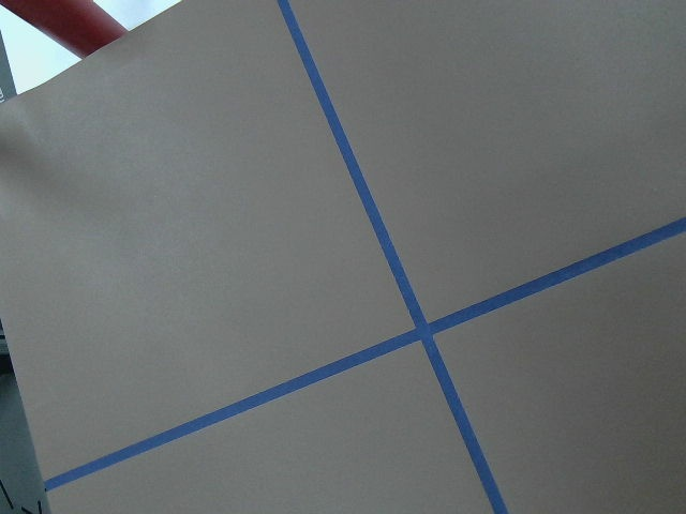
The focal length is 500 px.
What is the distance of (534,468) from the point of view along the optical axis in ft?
1.242

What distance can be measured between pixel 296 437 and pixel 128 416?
0.540ft

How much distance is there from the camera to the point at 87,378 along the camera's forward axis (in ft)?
1.565

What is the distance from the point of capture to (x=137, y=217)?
485 millimetres

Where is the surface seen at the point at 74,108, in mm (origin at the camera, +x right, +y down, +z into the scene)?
(-281, -158, 519)

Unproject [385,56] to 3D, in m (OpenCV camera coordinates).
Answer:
(0.037, -0.182, 0.445)

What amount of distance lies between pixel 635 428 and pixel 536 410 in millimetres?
69

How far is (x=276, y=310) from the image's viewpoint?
1.448 feet

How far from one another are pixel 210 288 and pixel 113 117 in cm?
21.1

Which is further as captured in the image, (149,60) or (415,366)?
(149,60)

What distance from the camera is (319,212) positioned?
1.452 feet

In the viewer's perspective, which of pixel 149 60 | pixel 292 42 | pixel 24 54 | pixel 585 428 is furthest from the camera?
pixel 24 54

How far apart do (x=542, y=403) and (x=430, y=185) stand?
0.638ft

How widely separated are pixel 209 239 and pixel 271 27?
21.1 centimetres

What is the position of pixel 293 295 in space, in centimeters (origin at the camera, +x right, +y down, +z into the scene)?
(-4.4, 3.1, 43.9)

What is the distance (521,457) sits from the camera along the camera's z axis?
38.2cm

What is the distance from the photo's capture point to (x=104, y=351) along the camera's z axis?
1.562ft

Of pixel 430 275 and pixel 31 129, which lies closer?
pixel 430 275

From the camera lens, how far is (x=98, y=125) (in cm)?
50.9

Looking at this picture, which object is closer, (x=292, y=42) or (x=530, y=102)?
(x=530, y=102)

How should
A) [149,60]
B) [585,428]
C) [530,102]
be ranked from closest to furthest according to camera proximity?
1. [585,428]
2. [530,102]
3. [149,60]

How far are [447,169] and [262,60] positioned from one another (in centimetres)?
20.7

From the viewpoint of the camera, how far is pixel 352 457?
1.349 ft
